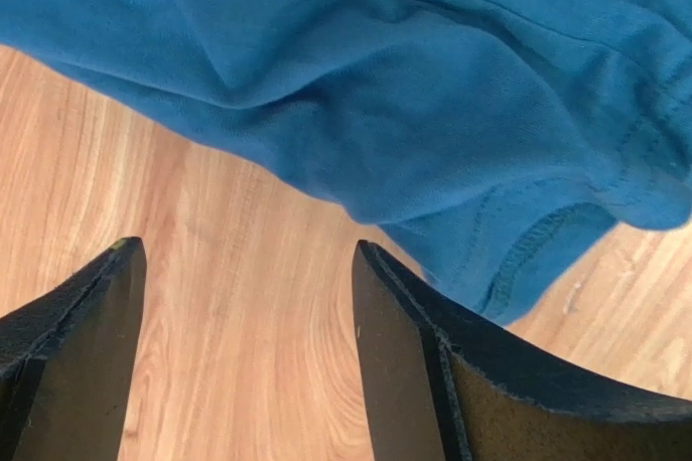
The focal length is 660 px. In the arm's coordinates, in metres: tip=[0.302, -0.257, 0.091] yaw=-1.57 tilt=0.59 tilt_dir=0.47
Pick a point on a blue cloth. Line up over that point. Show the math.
Blue cloth: at (481, 12)
Going straight down, the gripper lands at: (303, 181)
Offset right in the picture: about 0.046 m
Offset up in the picture: about 0.051 m
Picture right, in the arm's axes = (cos(yaw), sin(yaw)) = (cos(-1.57), sin(-1.57)) = (0.001, -1.000)
Picture up, in the arm's axes = (-sin(yaw), cos(yaw)) = (1.000, 0.001)
Move = offset right * picture right + offset up * picture up = 0.046 * (0.001, -1.000) + 0.051 * (1.000, 0.001) = (0.051, -0.046) m
New position = tip + move = (0.302, -0.257) + (0.051, -0.046) = (0.353, -0.303) m
Distance to move = sqrt(0.051^2 + (-0.046)^2) = 0.069 m
Lined up before the move (within 0.02 m)? 0.069 >= 0.02, so no
